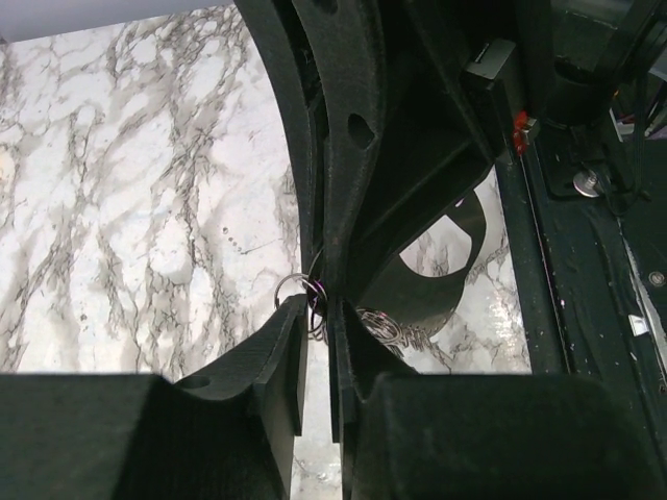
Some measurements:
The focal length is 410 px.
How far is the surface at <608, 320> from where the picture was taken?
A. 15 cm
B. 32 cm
B
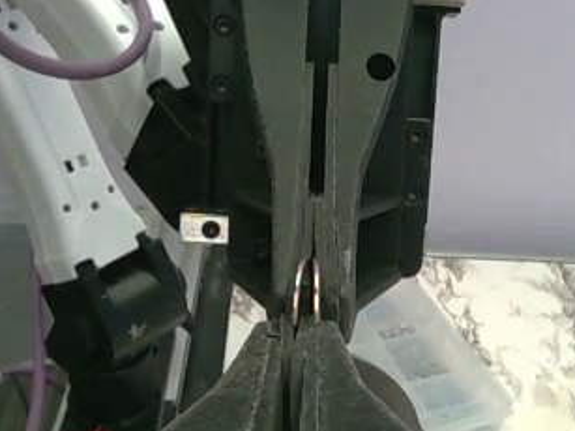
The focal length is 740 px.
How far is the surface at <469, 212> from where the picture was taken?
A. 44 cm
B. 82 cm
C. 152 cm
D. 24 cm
B
